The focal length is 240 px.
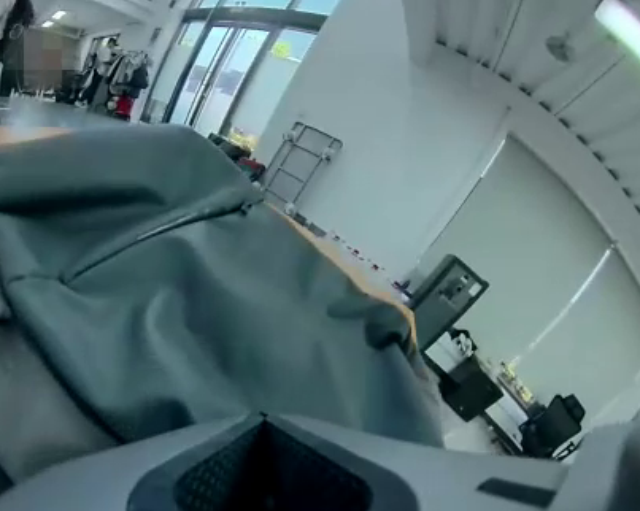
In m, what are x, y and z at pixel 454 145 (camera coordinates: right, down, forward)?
(1.374, -1.116, 2.313)

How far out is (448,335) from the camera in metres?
2.45

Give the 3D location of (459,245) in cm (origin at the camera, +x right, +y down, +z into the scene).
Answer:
(148.8, -14.0, 251.3)

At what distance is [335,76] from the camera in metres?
2.54

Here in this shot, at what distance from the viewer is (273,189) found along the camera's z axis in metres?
2.81

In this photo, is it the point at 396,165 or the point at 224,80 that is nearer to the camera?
the point at 396,165

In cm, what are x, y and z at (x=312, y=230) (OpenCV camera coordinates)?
(-8.6, -28.1, 275.5)

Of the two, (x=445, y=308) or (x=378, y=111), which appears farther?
(x=378, y=111)

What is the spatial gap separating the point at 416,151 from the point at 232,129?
259.4 cm

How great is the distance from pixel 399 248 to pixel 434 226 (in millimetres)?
418

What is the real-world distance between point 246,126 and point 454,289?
3.32 m

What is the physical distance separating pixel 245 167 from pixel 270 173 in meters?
0.31

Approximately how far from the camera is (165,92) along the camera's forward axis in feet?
12.05

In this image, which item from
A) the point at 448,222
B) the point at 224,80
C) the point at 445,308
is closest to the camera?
the point at 445,308

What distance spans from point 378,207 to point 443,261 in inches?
33.33

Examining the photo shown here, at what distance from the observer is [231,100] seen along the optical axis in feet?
10.89

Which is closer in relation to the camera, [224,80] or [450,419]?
[450,419]

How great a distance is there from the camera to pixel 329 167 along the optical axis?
2685mm

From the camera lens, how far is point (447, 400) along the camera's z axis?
88.97 inches

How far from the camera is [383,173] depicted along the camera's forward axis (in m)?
2.54

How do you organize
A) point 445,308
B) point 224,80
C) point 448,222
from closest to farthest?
point 445,308
point 448,222
point 224,80

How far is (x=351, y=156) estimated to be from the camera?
260.7 centimetres

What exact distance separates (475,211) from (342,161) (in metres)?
1.49
